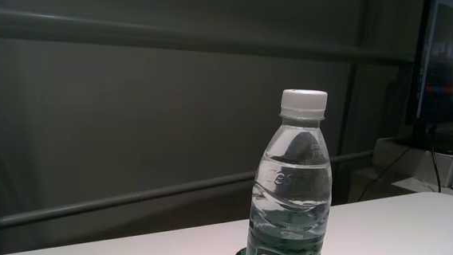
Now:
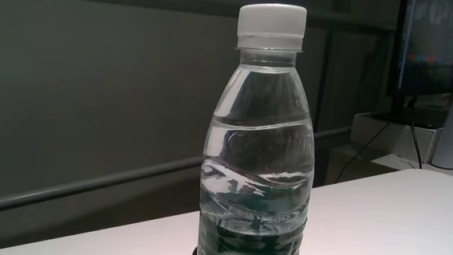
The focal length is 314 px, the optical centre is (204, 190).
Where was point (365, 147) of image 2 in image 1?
[386, 171]
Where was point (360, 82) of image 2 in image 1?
[382, 108]
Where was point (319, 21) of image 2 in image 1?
[343, 57]
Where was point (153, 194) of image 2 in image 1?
[184, 209]
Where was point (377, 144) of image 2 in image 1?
[398, 168]
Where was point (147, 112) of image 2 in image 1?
[183, 135]
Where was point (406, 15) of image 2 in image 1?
[423, 52]
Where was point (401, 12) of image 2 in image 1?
[419, 49]
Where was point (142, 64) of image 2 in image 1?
[181, 93]
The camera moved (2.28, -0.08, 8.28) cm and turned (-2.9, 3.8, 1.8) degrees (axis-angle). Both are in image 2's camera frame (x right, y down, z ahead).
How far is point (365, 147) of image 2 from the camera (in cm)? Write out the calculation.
Match in image 1: (386, 171)
Lens distortion: small
With the camera's turn undone = (386, 171) rotated by (2.9, -3.8, -1.8) degrees = (359, 151)
Parallax in x = 359 - 365 = -6 px, too small to triangulate
Depth ≈ 103.6 cm
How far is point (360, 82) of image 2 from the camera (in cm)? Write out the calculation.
Match in image 1: (382, 108)
Lens distortion: small
With the camera's turn undone = (382, 108) rotated by (2.9, -3.8, -1.8) degrees = (355, 89)
Parallax in y = 89 - 82 = 7 px, too small to triangulate
Depth ≈ 113.7 cm
